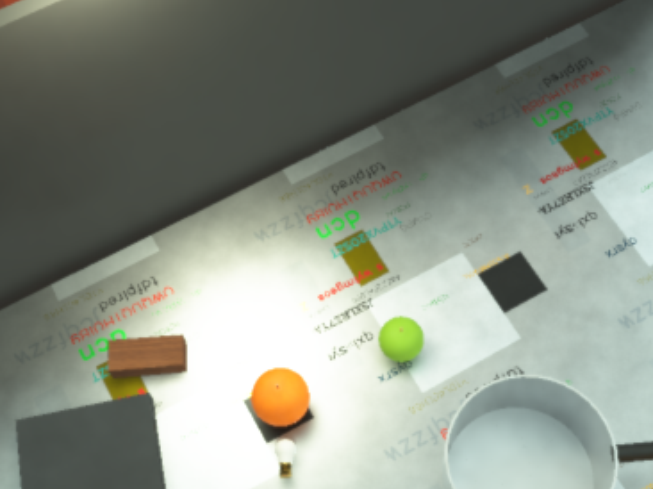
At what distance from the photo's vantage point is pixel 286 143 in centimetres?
141.6

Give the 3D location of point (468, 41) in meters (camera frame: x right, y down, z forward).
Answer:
(0.206, -0.291, 1.444)

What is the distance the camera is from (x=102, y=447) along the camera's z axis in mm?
1242

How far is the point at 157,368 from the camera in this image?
129.1 cm

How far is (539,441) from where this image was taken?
48.69 inches

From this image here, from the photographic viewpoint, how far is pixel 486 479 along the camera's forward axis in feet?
3.997

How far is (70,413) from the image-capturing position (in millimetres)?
1265

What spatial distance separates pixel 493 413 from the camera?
4.125ft

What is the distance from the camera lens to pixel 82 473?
1227 millimetres

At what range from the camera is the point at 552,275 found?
1.347m
